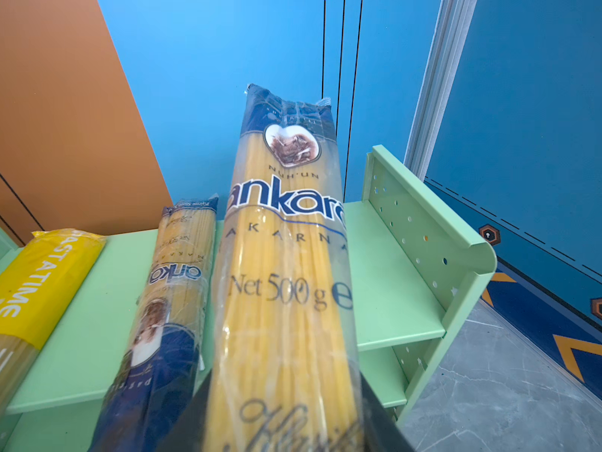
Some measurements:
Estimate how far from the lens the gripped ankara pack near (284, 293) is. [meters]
Its depth is about 0.080m.
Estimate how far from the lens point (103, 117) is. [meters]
Its depth is about 0.350m.
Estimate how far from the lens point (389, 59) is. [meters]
Its depth is about 0.513m.
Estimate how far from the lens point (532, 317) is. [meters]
Its depth is about 0.551m.
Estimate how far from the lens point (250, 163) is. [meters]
Its depth is about 0.122m.
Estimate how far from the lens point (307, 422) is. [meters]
Its depth is about 0.061m.
